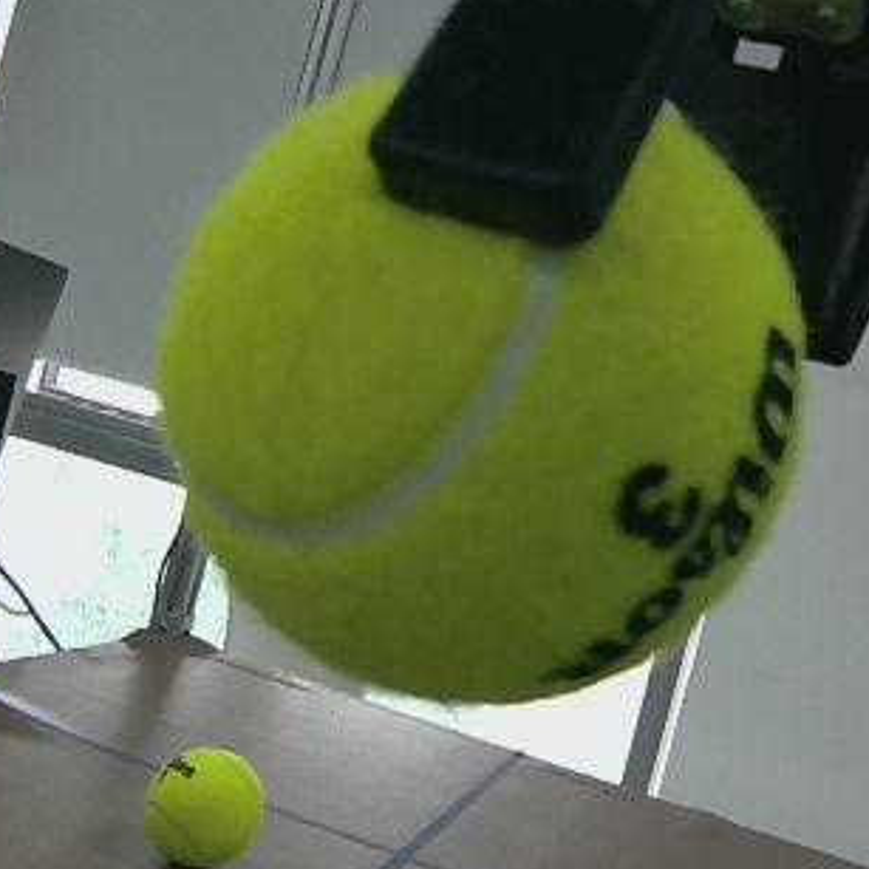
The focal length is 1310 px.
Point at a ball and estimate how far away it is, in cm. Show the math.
Location: (202, 816)
Edge pixels: (203, 748), (203, 867)
Apparent size = 867 - 748 = 119 px
Physical size ≈ 6.6 cm
Distance from the camera = focal length * physical size / apparent size = 1310 * 6.6 / 119 = 72.7 cm
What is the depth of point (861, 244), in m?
0.232
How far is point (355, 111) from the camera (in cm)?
14.3
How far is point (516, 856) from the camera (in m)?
0.954
